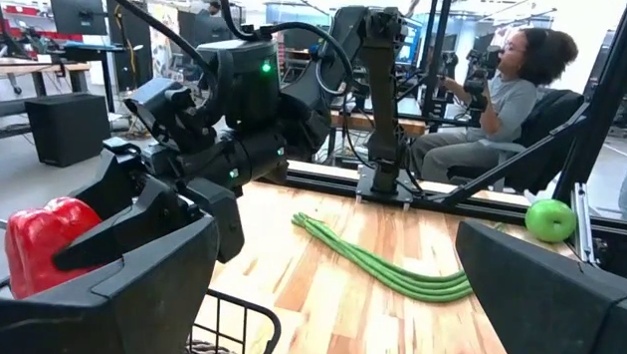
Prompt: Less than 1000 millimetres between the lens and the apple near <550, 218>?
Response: Yes

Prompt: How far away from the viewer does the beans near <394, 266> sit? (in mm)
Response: The beans near <394, 266> lies at roughly 494 millimetres from the camera.

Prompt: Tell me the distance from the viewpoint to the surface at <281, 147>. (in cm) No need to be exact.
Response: From the lens, the surface at <281, 147> is about 29 centimetres away.

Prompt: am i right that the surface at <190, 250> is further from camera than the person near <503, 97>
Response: No

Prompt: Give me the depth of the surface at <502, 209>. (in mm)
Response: The camera sees the surface at <502, 209> at a depth of 698 millimetres.

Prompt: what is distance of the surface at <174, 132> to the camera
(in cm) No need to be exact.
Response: The range from the camera to the surface at <174, 132> is 23 centimetres.

